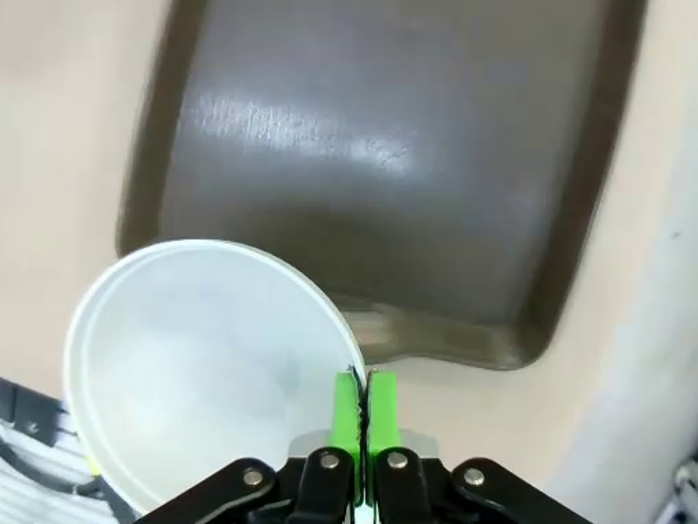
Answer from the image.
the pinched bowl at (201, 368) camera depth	7 inches
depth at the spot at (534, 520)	3 inches
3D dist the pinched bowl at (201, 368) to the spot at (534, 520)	5 inches
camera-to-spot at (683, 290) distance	51 inches
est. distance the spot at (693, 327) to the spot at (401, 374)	58 inches
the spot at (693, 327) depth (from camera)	52 inches
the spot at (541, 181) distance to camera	12 inches
